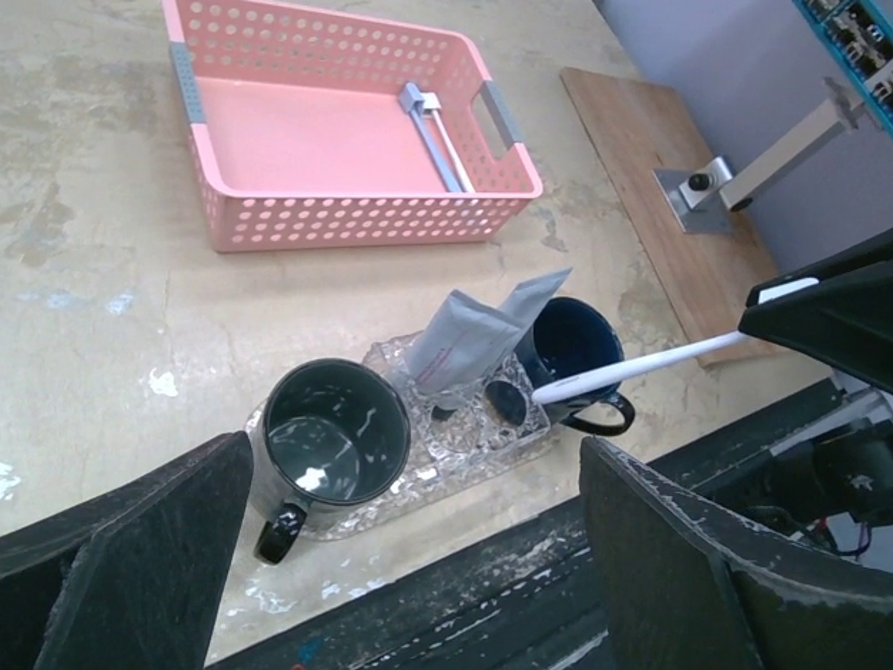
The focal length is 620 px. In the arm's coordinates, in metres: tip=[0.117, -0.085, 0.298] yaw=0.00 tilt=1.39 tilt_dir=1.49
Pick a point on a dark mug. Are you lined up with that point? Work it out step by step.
Dark mug: at (333, 431)
Going straight down, the gripper lands at: (236, 606)
Gap right in the image ≈ 0.045 m
Gap up in the image ≈ 0.117 m
Image right, in the arm's axes = (cos(yaw), sin(yaw)) = (cos(0.00), sin(0.00)) = (1.000, 0.000)
Image up, in the arm's axes = (-sin(yaw), cos(yaw)) = (0.000, 1.000)
Move = gap right × image right + gap up × image up = 0.045 × (1.000, 0.000) + 0.117 × (0.000, 1.000) = (0.045, 0.117) m
Target = tip + move = (0.117, -0.085) + (0.045, 0.117) = (0.162, 0.032) m
Distance to move = √(0.045² + 0.117²) = 0.125 m
Lined up (within 0.02 m)? 0.125 ≥ 0.02, so no
